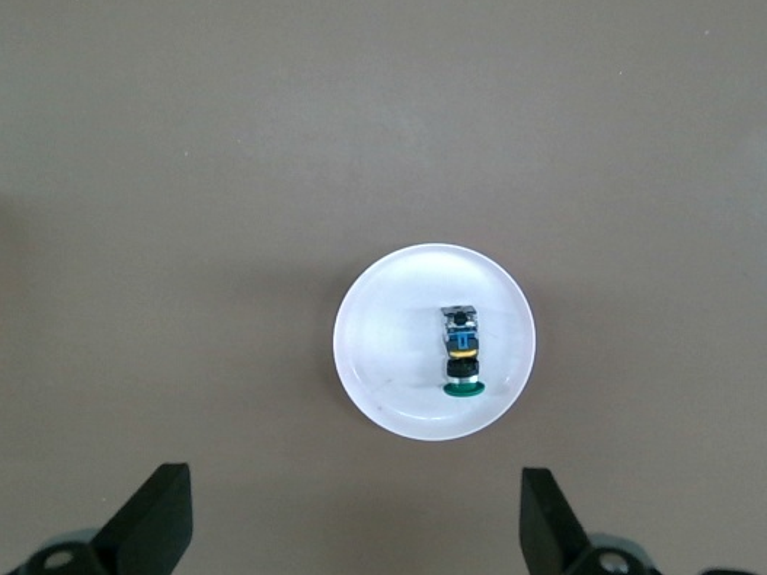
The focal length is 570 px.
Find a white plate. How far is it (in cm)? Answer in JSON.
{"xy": [389, 350], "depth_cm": 53.2}
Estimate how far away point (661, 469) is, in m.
0.555
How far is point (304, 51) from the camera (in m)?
0.500
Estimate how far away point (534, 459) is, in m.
0.553
